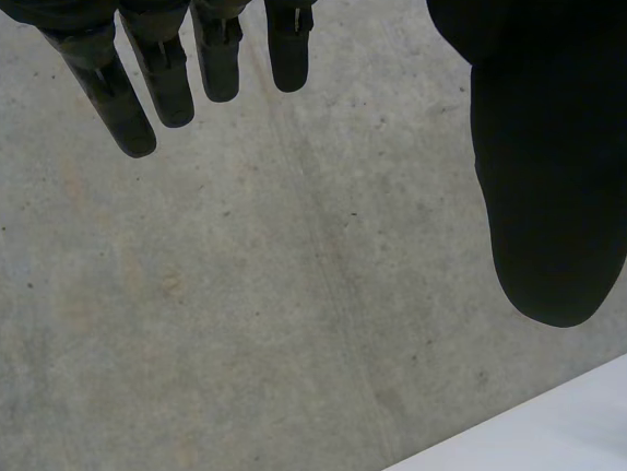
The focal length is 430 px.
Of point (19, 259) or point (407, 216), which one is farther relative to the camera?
point (407, 216)

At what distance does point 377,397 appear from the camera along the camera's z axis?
72.4 cm

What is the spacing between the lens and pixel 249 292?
0.70m

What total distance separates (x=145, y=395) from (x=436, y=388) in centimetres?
48.7

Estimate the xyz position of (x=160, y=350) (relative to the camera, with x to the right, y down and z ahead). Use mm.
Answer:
(-238, 178, 652)

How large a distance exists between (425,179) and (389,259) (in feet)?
0.54

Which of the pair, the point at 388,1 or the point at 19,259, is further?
the point at 388,1

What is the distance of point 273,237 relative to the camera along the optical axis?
28.22 inches

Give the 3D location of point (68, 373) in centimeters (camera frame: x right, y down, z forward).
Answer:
(-36.5, 20.5, 61.9)

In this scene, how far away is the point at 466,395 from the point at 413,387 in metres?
0.11

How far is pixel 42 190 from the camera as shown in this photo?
0.64 m

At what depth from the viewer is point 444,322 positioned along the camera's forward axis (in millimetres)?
770

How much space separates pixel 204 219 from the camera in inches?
27.30

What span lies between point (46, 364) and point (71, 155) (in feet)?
1.04

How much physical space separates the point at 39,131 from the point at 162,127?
182 mm

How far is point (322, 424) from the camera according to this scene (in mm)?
697

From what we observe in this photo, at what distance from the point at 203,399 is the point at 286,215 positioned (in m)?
0.32

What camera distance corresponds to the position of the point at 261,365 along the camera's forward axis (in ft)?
2.25

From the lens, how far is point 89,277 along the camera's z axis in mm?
642

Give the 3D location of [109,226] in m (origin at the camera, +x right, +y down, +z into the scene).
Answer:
(-0.317, -0.014, 0.658)
